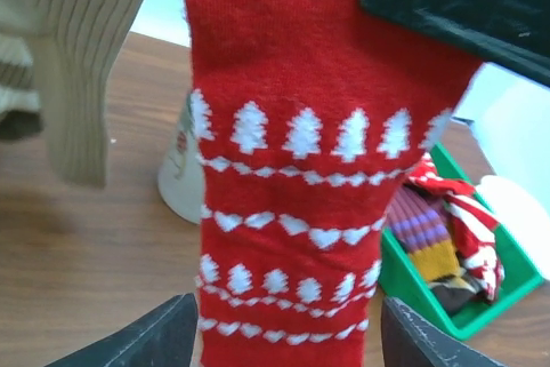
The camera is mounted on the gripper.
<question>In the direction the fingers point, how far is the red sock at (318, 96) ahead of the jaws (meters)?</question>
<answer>0.017</answer>
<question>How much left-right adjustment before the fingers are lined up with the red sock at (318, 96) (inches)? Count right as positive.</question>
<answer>0.4</answer>
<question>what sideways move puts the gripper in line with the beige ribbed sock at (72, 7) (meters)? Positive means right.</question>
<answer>-0.110</answer>
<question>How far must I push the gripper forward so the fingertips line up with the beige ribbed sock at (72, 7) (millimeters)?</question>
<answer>150</answer>
